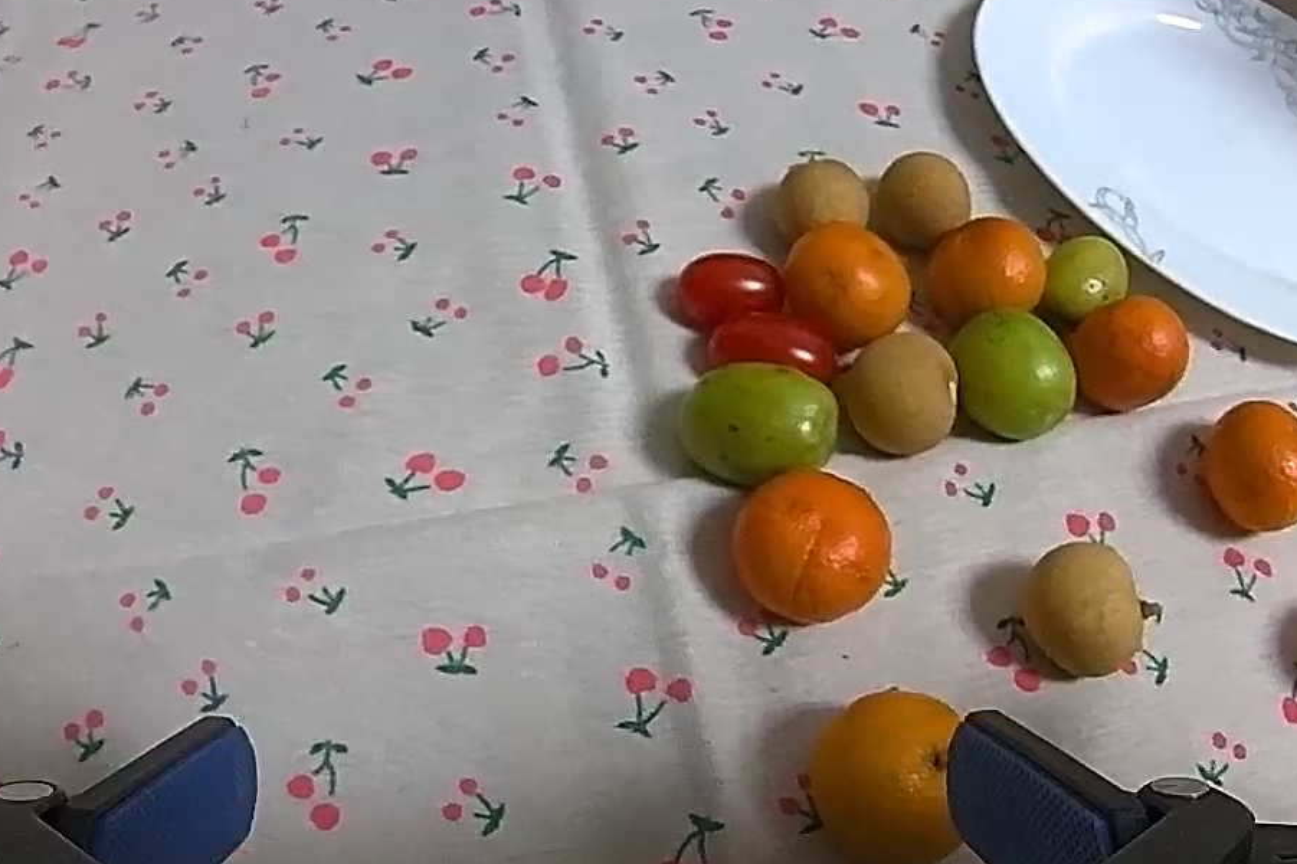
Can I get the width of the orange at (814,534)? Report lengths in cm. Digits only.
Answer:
3
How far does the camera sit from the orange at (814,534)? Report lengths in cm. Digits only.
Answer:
21
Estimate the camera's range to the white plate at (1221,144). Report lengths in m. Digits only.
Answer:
0.32
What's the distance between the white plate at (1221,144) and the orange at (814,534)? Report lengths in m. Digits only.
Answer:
0.24
